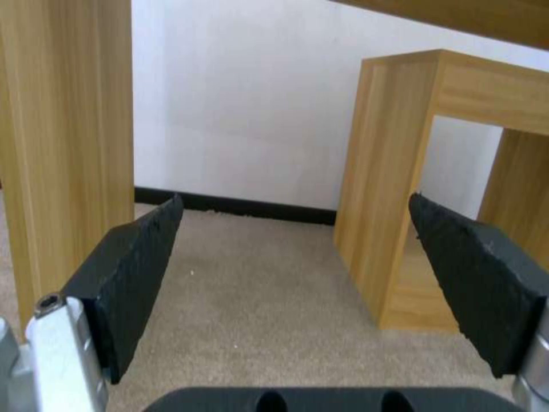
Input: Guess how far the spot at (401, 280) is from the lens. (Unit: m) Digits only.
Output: 0.650
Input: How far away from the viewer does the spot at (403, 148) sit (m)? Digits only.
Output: 0.603
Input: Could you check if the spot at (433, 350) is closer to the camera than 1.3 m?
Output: Yes.
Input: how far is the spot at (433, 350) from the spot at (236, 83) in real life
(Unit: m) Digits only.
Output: 0.802
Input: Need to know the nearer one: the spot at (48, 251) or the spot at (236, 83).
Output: spot at (48, 251)
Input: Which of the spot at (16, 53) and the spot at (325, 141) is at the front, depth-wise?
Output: spot at (16, 53)
